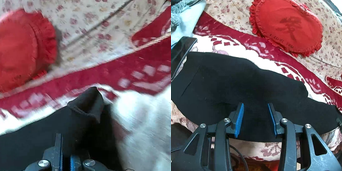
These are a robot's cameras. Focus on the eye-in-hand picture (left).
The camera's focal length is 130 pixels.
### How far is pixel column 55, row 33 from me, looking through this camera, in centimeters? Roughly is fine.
42 centimeters, roughly.

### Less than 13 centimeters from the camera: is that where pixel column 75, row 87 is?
No

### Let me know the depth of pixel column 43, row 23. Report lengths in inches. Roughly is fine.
The depth is 16 inches.

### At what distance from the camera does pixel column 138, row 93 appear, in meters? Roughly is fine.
Close to 0.20 meters.

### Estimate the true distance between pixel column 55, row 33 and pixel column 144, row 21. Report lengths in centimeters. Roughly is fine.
Close to 33 centimeters.

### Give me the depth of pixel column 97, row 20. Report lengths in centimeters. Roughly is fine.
It's roughly 43 centimeters from the lens.

